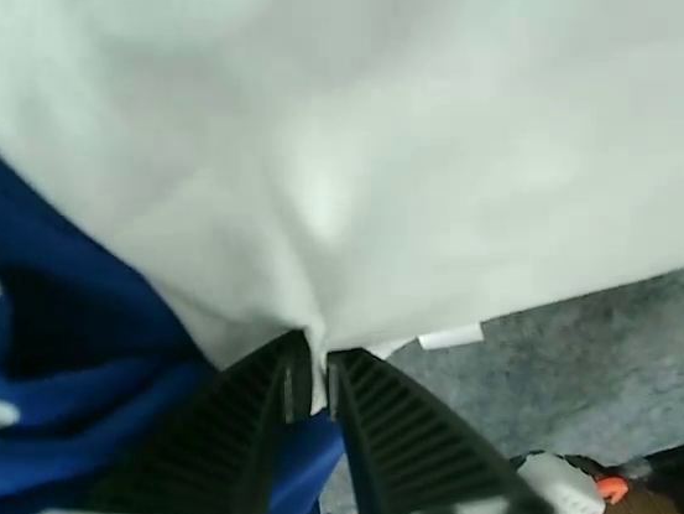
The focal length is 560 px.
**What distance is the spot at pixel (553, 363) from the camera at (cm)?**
18.8 centimetres.

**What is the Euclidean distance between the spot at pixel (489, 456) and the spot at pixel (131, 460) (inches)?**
2.8 inches.

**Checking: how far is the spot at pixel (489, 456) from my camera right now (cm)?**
11.3 centimetres.

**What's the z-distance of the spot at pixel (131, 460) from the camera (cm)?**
11.0 centimetres.

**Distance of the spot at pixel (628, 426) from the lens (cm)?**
23.3 centimetres.

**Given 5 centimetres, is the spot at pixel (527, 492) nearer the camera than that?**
No.

